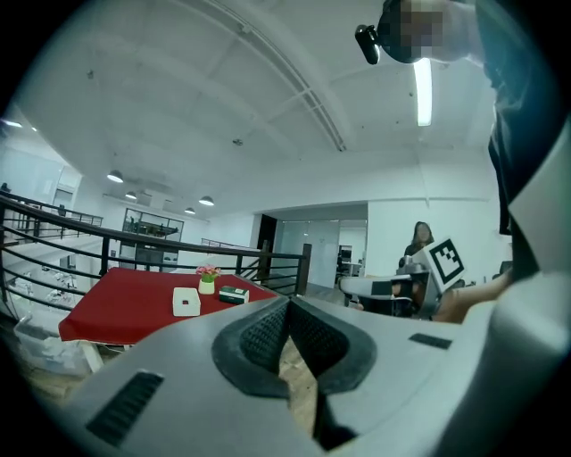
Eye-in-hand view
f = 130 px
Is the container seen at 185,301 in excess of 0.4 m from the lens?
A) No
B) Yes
B)
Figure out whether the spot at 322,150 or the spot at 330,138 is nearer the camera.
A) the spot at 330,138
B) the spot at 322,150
A)
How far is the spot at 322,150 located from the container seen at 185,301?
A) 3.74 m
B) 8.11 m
A)
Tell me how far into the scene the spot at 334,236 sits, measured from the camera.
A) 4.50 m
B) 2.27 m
A)
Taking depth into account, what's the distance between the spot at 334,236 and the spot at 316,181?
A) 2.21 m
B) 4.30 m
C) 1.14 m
A)
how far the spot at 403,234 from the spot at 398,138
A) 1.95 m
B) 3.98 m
A)
